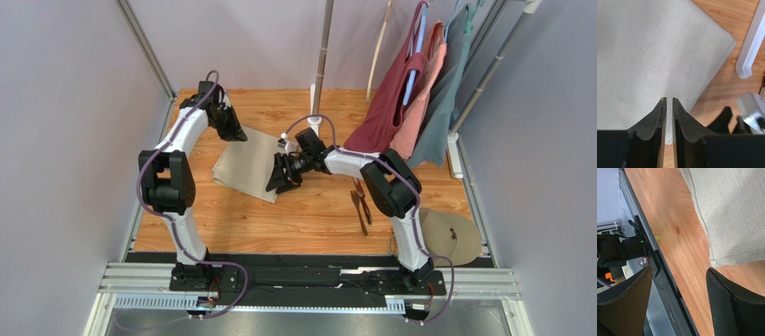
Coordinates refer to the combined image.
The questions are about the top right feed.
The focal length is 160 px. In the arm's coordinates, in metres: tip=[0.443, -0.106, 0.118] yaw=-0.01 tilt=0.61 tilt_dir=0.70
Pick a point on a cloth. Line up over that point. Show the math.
Cloth: pixel (621, 57)
Going straight down, the gripper lands at: (635, 63)
Error right in the picture ≈ -0.019 m
Error up in the picture ≈ 0.013 m
Picture right, in the arm's axes = (cos(yaw), sin(yaw)) = (cos(-0.01), sin(-0.01)) = (1.000, -0.010)
Picture up, in the arm's axes = (-sin(yaw), cos(yaw)) = (0.010, 1.000)
Move = error right × picture right + error up × picture up = -0.019 × (1.000, -0.010) + 0.013 × (0.010, 1.000) = (-0.019, 0.013) m
New position = tip + move = (0.443, -0.106) + (-0.019, 0.013) = (0.424, -0.093) m
Length of the move = √((-0.019)² + 0.013²) = 0.023 m
Lined up to begin with (within 0.02 m)? 0.023 ≥ 0.02, so no
